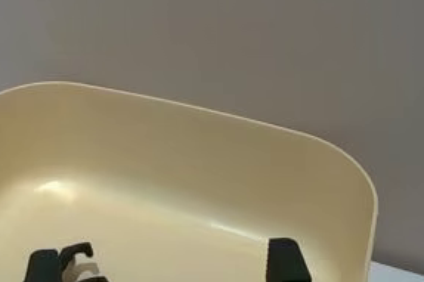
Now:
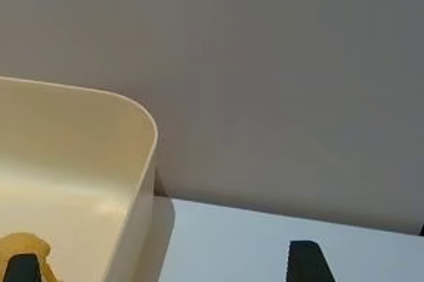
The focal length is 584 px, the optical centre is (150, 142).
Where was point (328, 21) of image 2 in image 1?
out of view
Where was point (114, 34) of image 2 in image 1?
[329, 71]
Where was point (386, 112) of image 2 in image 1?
out of view
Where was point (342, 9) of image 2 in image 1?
out of view
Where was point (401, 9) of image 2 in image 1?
out of view
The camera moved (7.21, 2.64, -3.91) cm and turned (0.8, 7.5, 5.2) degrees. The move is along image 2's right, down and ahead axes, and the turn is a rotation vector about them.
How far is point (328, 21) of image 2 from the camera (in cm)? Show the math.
Same point in image 1: out of view, so can't triangulate
Estimated depth: about 31.8 cm
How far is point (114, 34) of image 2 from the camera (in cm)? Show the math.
Same point in image 1: (329, 71)
Lens distortion: small
Without the rotation = (329, 71) rotated by (-0.8, -7.5, -5.2) degrees = (242, 69)
Disparity in x = 242 - 114 = 128 px
Pixels from centre = 242 - 150 = 92 px
Depth = (focal length * move right - pixels from centre * move ahead) / disparity = (584 * 7.21 - 92 * (-3.91)) / 128 = (4210.64 - (-359.72)) / 128 = 4570.36 / 128 = 35.7 cm
